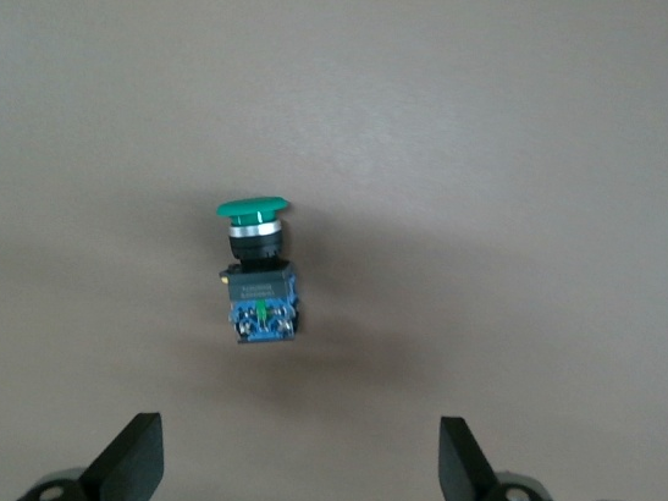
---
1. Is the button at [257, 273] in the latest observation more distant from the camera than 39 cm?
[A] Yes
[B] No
[B] No
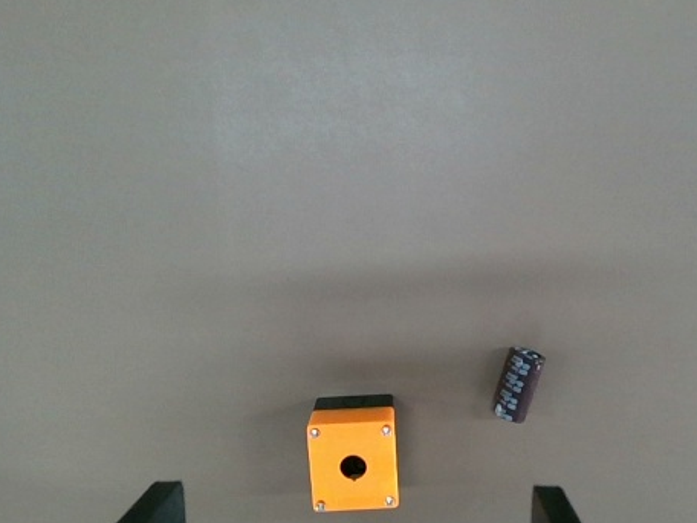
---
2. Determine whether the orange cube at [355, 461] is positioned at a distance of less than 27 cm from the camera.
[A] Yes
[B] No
[B] No
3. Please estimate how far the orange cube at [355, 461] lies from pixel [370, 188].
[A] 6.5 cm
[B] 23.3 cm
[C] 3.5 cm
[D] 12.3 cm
[B] 23.3 cm
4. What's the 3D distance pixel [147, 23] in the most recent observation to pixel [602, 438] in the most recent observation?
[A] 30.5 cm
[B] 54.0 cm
[B] 54.0 cm
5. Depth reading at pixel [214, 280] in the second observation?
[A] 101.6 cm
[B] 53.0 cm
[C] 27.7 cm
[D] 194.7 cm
[B] 53.0 cm
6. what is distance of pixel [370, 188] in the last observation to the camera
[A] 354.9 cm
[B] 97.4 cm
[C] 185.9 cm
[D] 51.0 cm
[D] 51.0 cm
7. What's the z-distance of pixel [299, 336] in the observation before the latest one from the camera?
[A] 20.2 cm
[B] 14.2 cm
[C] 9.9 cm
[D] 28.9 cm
[D] 28.9 cm
